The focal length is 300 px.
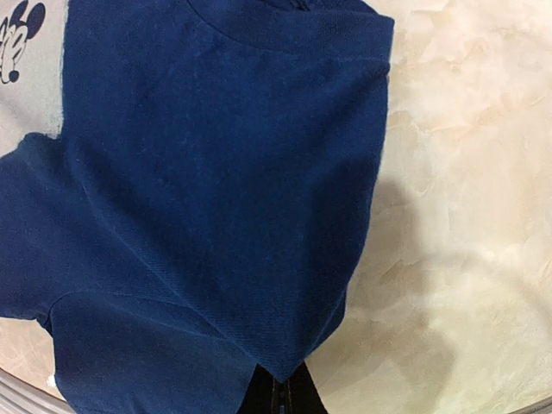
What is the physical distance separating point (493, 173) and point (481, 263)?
45 mm

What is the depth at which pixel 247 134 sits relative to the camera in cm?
12.0

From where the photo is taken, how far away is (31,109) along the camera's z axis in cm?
13.8

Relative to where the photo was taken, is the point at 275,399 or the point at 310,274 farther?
the point at 310,274

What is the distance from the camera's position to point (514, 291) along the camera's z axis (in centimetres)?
12.1

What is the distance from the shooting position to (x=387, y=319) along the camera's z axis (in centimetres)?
13.0

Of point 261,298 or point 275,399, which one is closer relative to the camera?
point 275,399

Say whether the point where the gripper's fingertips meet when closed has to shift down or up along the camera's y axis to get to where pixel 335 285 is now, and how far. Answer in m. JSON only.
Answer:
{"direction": "up", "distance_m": 0.019}

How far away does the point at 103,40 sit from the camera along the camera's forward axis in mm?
126

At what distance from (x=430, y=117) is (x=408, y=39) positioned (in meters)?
0.039

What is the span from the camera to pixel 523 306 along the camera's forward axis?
121mm

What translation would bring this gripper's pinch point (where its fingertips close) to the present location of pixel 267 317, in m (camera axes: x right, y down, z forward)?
(-0.006, -0.002, 0.034)

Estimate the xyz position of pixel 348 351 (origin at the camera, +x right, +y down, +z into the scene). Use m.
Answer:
(0.036, 0.074, 0.134)

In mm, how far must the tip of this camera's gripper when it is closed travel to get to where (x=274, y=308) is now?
34

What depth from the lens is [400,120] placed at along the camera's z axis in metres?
0.119

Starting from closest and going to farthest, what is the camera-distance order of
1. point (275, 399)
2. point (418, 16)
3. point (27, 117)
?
point (275, 399) → point (418, 16) → point (27, 117)

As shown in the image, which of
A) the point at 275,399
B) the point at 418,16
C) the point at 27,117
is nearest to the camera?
the point at 275,399

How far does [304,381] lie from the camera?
68 millimetres

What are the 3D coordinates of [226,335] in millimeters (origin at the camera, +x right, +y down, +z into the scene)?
(-24, 62, 129)

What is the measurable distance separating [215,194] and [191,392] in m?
0.114

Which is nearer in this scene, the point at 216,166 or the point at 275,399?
the point at 275,399

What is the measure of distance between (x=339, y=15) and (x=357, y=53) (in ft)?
0.067

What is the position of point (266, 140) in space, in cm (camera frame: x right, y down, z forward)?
(-0.4, -2.7, 11.9)

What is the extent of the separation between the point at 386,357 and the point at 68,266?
0.182m

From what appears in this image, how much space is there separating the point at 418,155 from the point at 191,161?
10.1 cm

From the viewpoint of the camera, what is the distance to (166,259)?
127 millimetres

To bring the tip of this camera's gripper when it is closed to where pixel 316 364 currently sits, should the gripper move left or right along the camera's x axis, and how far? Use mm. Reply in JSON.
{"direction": "right", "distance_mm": 19}
